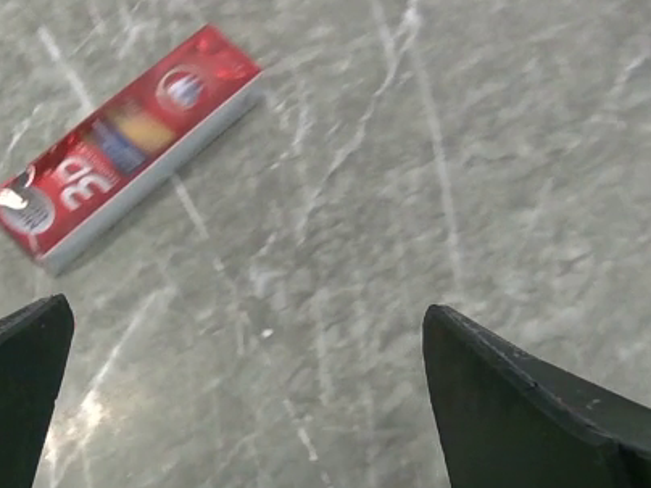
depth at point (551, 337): 45.6 cm
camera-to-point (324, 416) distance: 41.0 cm
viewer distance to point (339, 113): 47.8 cm
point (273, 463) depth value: 39.6 cm
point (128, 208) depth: 41.4 cm
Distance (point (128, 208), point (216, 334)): 10.3 cm
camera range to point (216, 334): 41.2 cm
